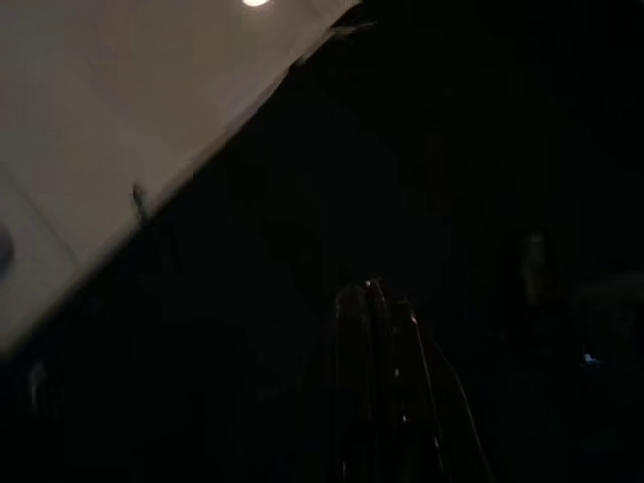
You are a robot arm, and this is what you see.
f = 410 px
point column 425, row 385/point column 487, row 52 closer to camera = point column 425, row 385
point-to-point distance point column 348, row 313–point column 347, row 329 (cm) = 0.7
point column 440, row 461 depth value (cm) = 6.7
point column 352, row 374 depth value (cm) = 7.7
depth reading for point column 348, row 313 (cm) = 9.5
